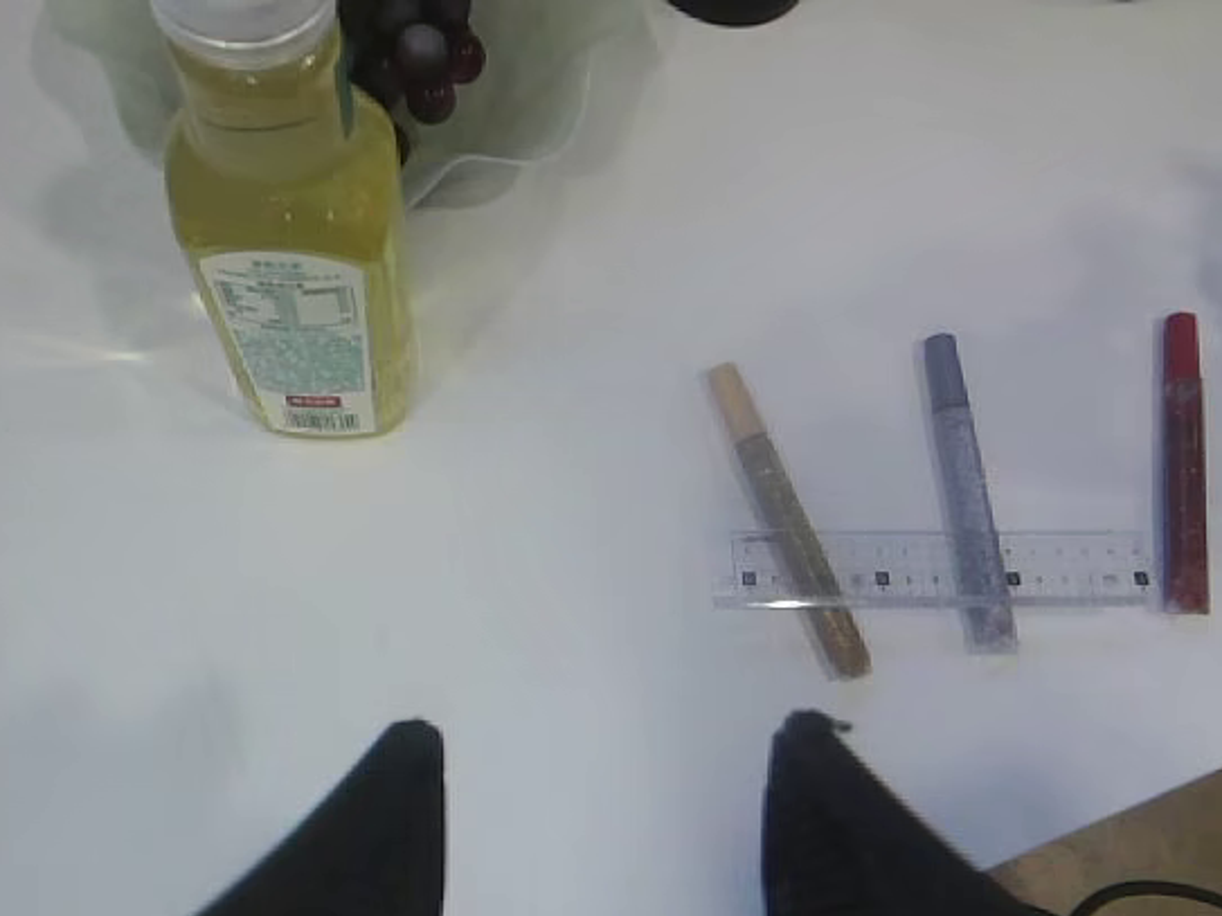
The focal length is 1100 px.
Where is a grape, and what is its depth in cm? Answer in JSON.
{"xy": [433, 100], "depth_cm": 41.6}
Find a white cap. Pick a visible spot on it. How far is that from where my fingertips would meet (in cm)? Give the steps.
Where the fingertips would meet: at (606, 794), depth ≈ 12.0 cm
White cap: at (253, 34), depth ≈ 24.0 cm
Ahead = object depth - fingertip depth = 24.0 - 12.0 = 12.0 cm
Right of the fingertips ≈ -7.4 cm
Down from the fingertips ≈ -13.3 cm
Straight-line distance = √(ahead² + right² + down²) = √(12.0² + (-7.4)² + (-13.3)²) = 19.4 cm
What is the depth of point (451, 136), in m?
0.444
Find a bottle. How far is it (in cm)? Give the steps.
Position in the image: (282, 167)
Edges: (175, 225), (401, 205)
Size in the image = √((401 - 175)² + (225 - 205)²) = 227 px
Real size ≈ 6.0 cm
Depth = focal length · real size / size in the image = 1100 · 6.0 / 227 = 29.1 cm
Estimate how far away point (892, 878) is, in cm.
8.6
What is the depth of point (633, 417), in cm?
43.0
